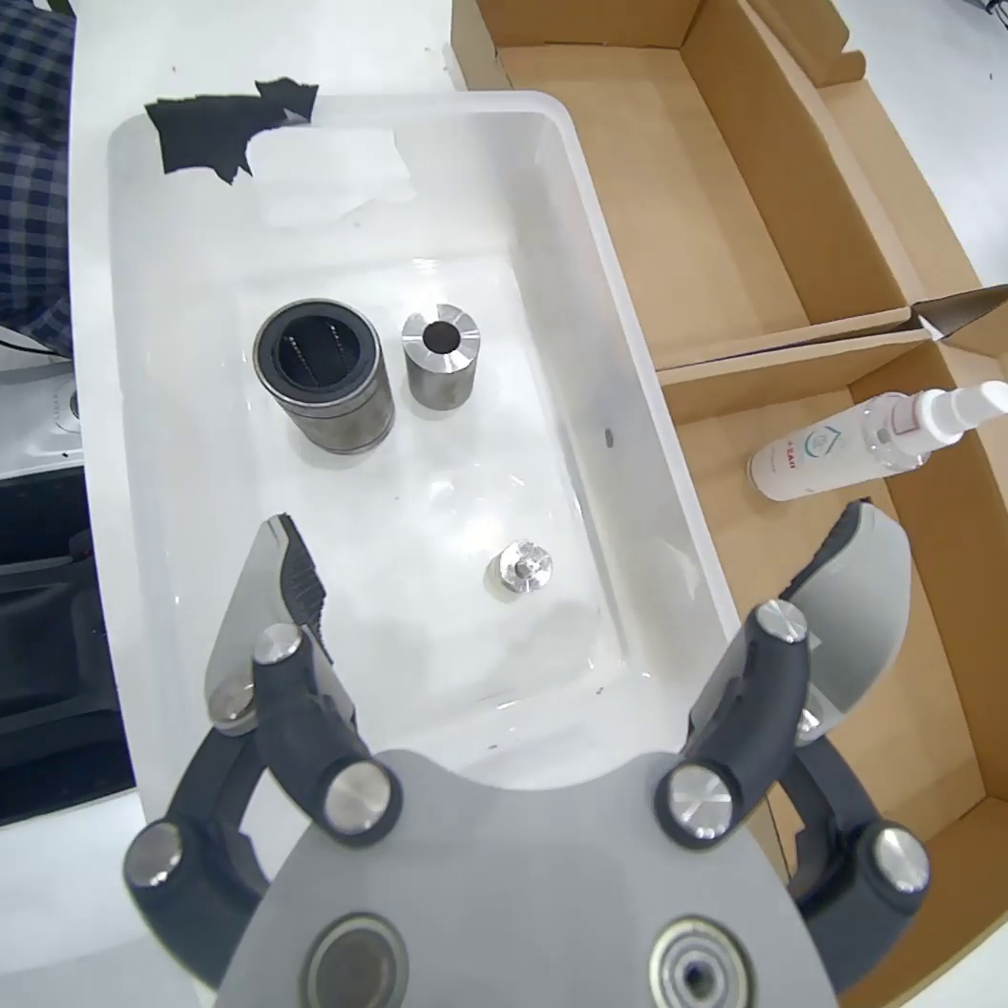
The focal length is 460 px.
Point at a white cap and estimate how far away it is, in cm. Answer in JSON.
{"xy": [944, 414], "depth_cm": 18.5}
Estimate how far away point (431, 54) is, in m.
0.328
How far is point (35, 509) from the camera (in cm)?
43.9
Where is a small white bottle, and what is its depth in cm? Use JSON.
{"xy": [885, 435], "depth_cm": 20.6}
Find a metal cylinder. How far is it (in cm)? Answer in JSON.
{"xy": [317, 355], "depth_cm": 21.7}
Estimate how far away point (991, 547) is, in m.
0.265
